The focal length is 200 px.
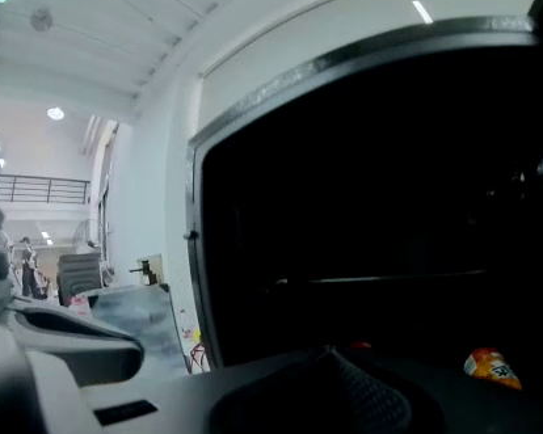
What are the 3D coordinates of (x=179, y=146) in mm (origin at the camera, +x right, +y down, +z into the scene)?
(-792, -597, 1684)

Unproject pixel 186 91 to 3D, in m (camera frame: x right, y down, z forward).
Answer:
(-0.850, -1.189, 1.801)

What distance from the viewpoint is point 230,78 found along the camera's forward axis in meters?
1.571

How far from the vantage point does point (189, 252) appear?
21.5cm

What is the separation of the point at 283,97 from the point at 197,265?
17.2 cm

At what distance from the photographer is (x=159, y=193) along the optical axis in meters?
1.564

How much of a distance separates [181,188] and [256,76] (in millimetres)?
1000

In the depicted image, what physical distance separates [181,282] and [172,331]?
0.362 m

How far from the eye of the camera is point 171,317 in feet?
4.397

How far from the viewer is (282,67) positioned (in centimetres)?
119.1

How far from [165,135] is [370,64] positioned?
191.6 centimetres

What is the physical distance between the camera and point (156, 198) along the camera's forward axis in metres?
1.549

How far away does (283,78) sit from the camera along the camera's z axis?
152 millimetres

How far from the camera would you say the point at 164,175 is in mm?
1585

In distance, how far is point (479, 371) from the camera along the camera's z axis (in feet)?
0.350

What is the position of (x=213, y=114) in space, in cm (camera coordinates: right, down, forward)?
(-50.9, -84.2, 163.7)
